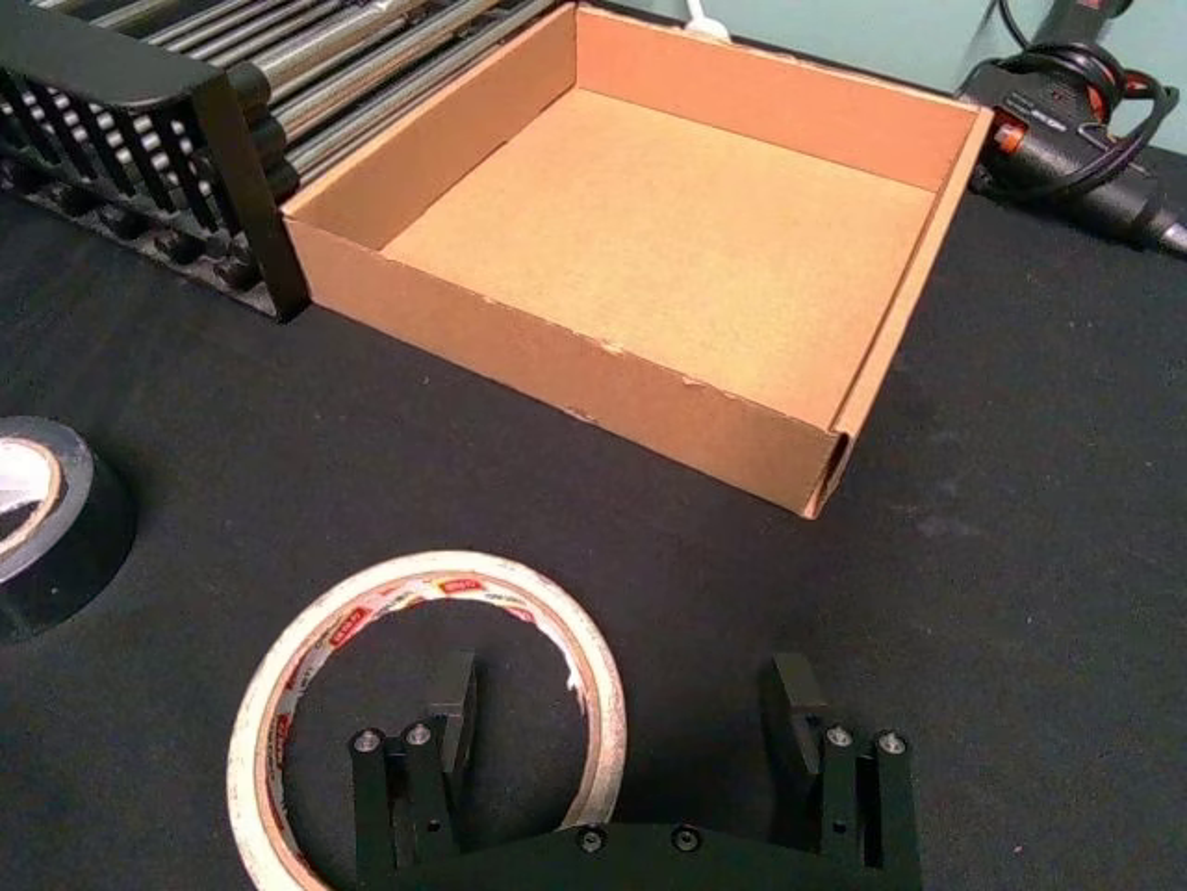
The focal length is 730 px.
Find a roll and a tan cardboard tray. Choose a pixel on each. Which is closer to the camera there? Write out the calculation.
Roll: pixel (67, 518), depth ≈ 18.7 cm
Tan cardboard tray: pixel (674, 232), depth ≈ 30.2 cm
Comparison: 18.7 < 30.2
Closer: roll
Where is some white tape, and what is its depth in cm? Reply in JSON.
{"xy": [401, 583], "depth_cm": 19.7}
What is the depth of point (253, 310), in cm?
27.3
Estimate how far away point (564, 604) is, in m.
0.19
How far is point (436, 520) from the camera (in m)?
0.22
